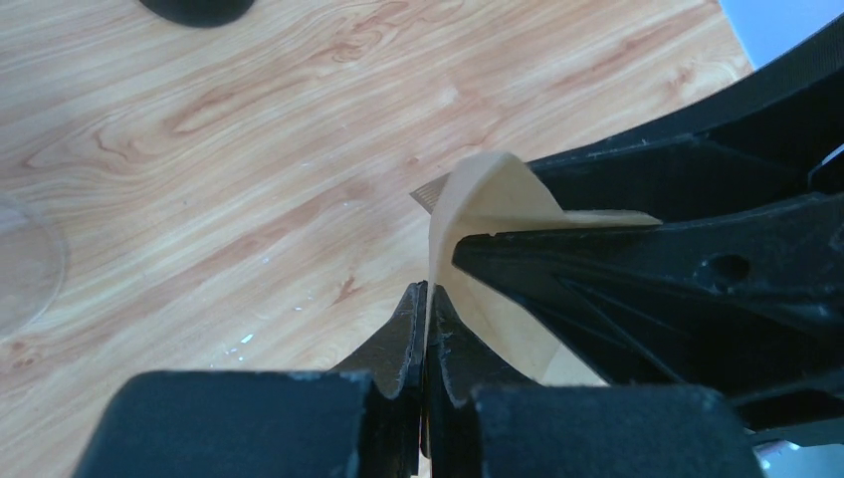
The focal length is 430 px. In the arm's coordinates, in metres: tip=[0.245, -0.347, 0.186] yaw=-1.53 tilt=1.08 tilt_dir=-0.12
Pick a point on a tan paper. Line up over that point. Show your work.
Tan paper: pixel (497, 199)
Where the gripper would land: (357, 304)
Offset right in the image ~ 0.012 m
Offset up in the image ~ 0.027 m
Image right, in the arm's axes = (cos(yaw), sin(yaw)) = (cos(-1.53), sin(-1.53)) = (0.041, -0.999)
Image up, in the arm's axes = (-sin(yaw), cos(yaw)) = (0.999, 0.041)
Move = offset right * image right + offset up * image up = 0.012 * (0.041, -0.999) + 0.027 * (0.999, 0.041) = (0.027, -0.011) m
Target = tip + move = (0.245, -0.347) + (0.027, -0.011) = (0.272, -0.358) m
Length of the move = sqrt(0.027**2 + (-0.011)**2) = 0.029 m
Lined up before moving (within 0.02 m)? 0.029 >= 0.02, so no
